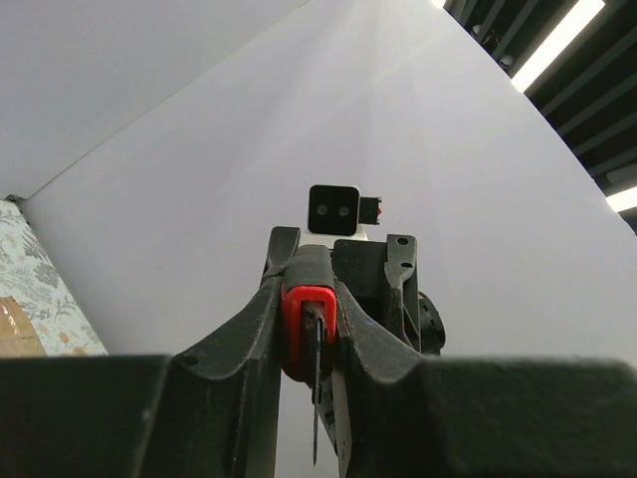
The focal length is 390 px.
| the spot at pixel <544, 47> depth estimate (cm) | 114 |
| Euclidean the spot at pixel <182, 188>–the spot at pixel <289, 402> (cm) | 48 |
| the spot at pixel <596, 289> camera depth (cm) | 73 |
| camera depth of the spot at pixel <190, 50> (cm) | 78 |
